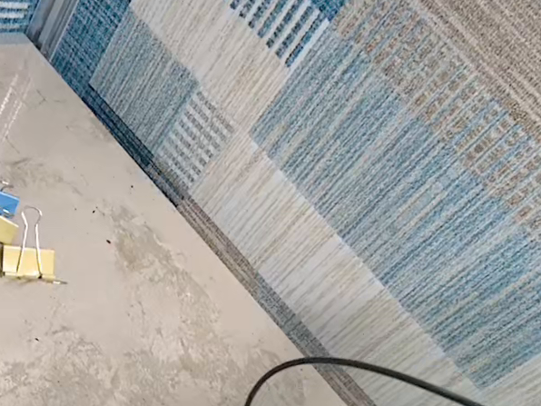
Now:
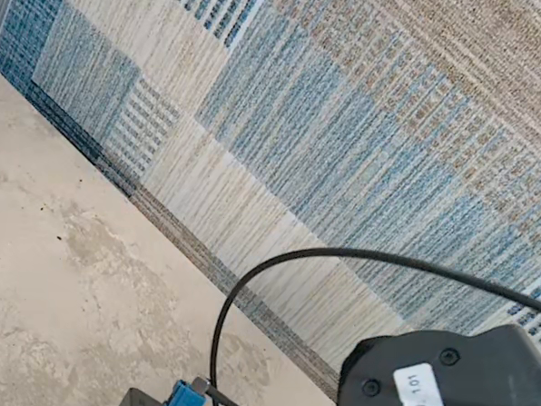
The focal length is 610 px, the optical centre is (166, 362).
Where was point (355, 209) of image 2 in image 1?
[404, 237]
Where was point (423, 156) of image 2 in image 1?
[478, 191]
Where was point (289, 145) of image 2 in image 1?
[341, 169]
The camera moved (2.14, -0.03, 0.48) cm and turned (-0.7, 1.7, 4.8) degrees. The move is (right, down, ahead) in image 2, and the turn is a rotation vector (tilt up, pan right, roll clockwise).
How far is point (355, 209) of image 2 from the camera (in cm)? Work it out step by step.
Same point in image 1: (404, 237)
Lens distortion: small, but non-square pixels can throw off triangulation
Estimated depth ≈ 66.6 cm
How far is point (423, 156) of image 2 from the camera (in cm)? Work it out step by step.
Same point in image 1: (478, 191)
Lens distortion: small, but non-square pixels can throw off triangulation
Estimated depth ≈ 61.2 cm
